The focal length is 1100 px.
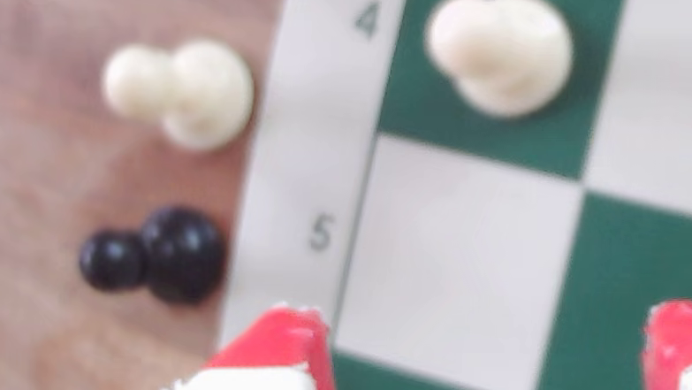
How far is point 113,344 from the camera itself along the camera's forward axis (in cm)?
21.1

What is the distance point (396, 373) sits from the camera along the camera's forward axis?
0.187 metres

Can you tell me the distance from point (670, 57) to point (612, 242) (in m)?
0.031

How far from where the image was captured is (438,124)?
0.600ft

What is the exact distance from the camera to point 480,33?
0.526 ft

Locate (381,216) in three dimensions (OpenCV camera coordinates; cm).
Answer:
(0.6, 0.4, 18.7)

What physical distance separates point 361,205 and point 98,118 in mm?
60

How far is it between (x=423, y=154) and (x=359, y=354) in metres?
0.037

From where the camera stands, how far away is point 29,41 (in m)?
0.219

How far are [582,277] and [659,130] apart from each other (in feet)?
0.088

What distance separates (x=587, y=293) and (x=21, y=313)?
0.120 metres

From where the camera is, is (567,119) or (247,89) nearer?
(567,119)

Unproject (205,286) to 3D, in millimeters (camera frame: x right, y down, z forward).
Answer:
(-27, 17, 199)

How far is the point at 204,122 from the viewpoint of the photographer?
194 millimetres

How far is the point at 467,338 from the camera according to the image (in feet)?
0.595

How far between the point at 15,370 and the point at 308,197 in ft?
0.274

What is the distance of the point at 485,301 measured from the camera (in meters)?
0.180

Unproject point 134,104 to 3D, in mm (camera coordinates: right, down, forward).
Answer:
(-35, -14, 175)

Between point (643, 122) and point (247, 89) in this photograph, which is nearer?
point (643, 122)

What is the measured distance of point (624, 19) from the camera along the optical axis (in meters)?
0.170
